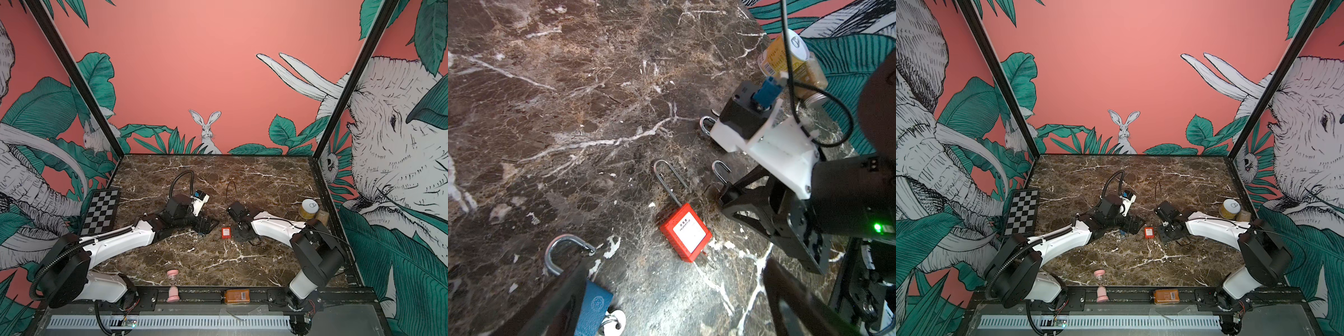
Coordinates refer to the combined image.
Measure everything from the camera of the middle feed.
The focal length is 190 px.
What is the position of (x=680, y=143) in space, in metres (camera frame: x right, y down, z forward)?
(0.013, -0.033, 0.263)

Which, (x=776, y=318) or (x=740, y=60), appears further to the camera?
(x=740, y=60)

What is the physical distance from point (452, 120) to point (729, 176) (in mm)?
310

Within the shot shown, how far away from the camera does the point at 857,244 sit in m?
0.33

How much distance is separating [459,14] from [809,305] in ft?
1.22

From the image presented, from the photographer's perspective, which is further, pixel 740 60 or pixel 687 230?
pixel 740 60

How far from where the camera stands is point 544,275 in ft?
0.54

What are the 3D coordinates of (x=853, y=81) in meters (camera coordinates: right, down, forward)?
(0.452, -0.201, 0.460)

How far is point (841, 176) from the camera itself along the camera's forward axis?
139 mm

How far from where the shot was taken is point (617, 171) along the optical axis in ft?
0.71

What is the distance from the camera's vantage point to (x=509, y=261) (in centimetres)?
15.9

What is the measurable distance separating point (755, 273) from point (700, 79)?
28.6 centimetres

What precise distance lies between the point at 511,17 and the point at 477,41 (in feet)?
0.17

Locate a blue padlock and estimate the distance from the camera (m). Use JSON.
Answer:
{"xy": [592, 304], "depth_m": 0.160}

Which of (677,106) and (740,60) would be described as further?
(740,60)

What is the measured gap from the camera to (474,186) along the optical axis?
16.5 centimetres

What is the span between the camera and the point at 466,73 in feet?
0.62

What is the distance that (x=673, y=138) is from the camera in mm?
260
